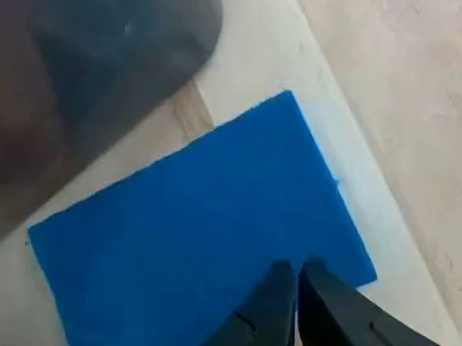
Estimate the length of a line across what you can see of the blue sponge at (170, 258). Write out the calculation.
Real size ≈ 10.4 cm
Opposite edges: (59, 309), (335, 183)
Size in the image = sqrt((335 - 59)^2 + (309 - 183)^2) = 303 px
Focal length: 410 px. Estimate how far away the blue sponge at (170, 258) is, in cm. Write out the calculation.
Depth = focal length * real size / size in the image = 410 * 10.4 / 303 = 14.1 cm
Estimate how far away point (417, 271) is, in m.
0.127
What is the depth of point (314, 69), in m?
0.140
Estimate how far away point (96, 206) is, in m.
0.141
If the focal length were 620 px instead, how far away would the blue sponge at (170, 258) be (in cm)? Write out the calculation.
Depth = focal length * real size / size in the image = 620 * 10.4 / 303 = 21.3 cm
